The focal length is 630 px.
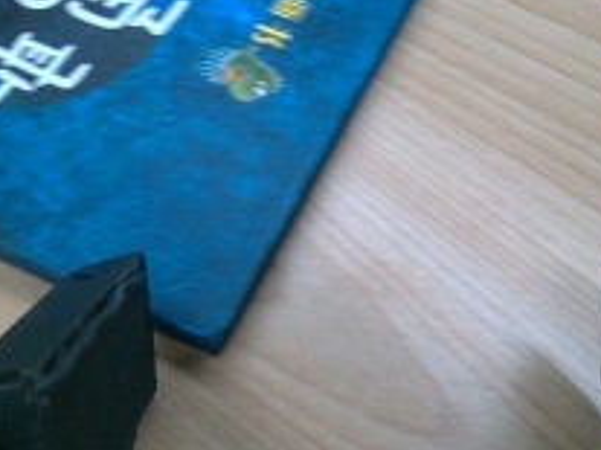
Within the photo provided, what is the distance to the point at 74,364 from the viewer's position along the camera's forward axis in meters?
0.065

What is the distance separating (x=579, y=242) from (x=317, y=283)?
5.2 centimetres

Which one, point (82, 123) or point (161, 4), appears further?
point (161, 4)

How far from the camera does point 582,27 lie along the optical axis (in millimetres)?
152

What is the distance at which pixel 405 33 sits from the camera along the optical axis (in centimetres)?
14.7

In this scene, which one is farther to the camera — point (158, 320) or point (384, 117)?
point (384, 117)

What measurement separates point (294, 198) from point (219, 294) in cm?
2.3

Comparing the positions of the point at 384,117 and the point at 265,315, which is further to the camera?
the point at 384,117

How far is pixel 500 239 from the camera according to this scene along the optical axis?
0.395 ft

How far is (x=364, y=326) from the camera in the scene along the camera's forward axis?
0.110 meters

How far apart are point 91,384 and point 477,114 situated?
10.0 centimetres

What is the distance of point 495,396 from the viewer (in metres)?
0.104

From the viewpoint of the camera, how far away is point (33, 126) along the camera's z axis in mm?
111

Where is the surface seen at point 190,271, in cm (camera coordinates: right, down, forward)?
(-1.7, 0.7, 9.7)

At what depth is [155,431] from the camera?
0.100 meters

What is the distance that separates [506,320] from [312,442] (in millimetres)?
41

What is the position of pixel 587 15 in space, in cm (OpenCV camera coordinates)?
(7.1, -5.2, 15.4)

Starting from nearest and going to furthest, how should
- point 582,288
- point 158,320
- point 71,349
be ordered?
1. point 71,349
2. point 158,320
3. point 582,288

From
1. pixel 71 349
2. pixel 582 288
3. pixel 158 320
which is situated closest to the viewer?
pixel 71 349

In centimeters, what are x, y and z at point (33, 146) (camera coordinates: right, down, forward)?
(-4.5, -1.3, 10.8)

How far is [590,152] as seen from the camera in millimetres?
132

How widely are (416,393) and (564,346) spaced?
1.12 inches
